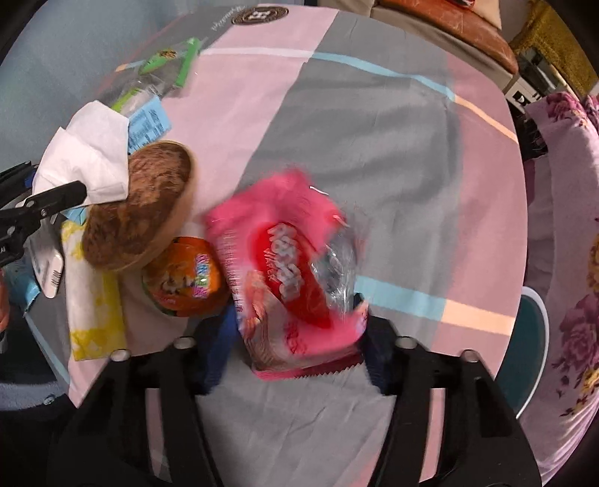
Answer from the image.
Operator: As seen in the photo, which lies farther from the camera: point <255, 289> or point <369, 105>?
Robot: Point <369, 105>
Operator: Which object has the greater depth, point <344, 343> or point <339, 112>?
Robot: Point <339, 112>
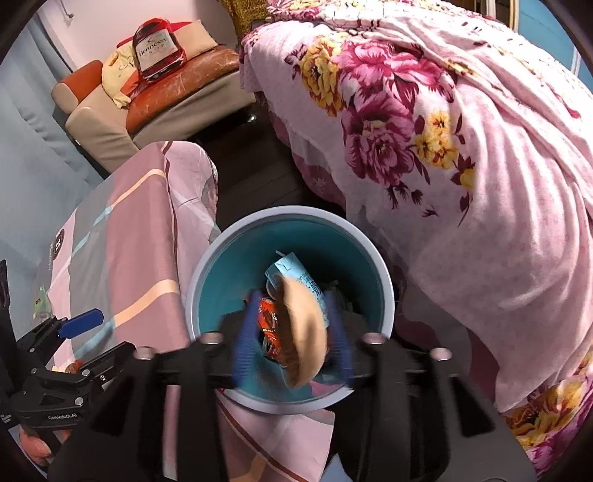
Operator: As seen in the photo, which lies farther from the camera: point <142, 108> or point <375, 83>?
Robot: Point <142, 108>
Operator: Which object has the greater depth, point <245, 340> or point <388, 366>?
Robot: Point <245, 340>
